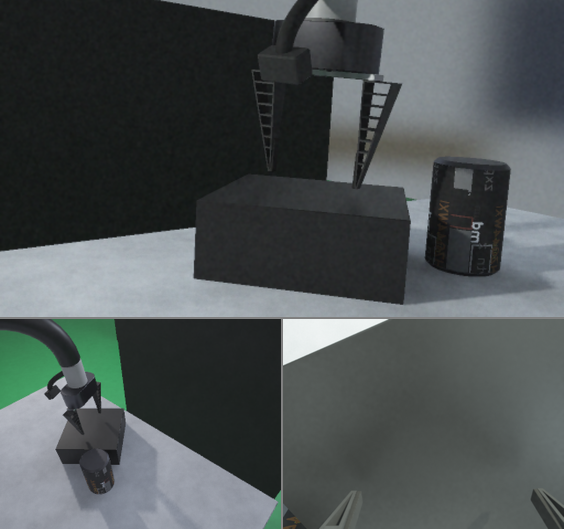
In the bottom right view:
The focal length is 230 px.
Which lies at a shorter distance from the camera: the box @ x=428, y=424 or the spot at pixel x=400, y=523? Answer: box @ x=428, y=424
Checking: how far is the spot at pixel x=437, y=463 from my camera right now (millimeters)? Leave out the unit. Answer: 128
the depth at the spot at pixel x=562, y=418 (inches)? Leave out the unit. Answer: 4.8
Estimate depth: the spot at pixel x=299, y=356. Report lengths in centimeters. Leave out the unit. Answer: 16.5
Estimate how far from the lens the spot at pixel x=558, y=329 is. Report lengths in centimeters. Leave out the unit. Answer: 10.1
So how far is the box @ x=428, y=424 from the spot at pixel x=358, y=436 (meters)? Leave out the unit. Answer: 0.036
